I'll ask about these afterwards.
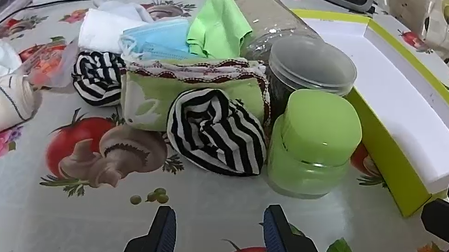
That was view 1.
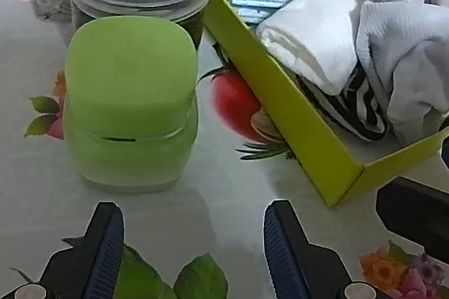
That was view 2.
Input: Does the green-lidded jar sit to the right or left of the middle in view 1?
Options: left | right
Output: right
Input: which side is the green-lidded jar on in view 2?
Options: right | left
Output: left
